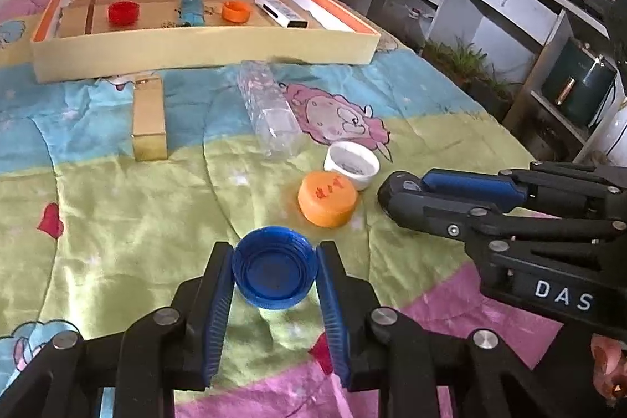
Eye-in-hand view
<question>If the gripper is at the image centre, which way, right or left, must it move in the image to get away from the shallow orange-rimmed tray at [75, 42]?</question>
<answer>right</answer>
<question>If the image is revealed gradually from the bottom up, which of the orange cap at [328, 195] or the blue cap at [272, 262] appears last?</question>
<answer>the orange cap</answer>
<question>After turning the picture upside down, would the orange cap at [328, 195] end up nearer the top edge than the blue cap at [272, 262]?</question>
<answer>no</answer>
